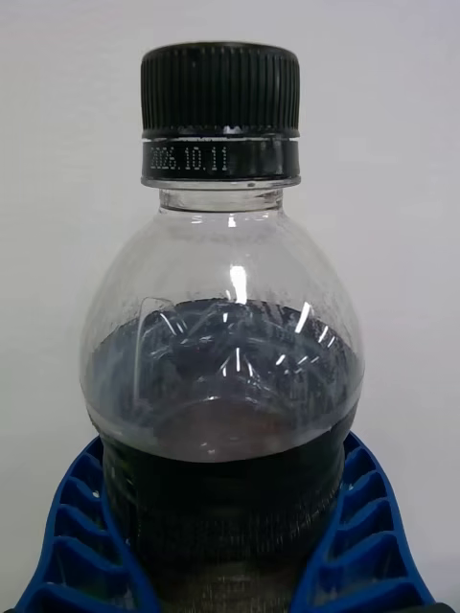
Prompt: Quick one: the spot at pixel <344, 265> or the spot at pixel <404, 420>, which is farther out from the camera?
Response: The spot at pixel <404, 420>.

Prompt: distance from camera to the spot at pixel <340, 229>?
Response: 19.7 centimeters.

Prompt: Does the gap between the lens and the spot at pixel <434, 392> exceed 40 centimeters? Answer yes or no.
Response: No.

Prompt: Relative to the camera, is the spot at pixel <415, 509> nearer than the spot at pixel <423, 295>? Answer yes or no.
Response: No.

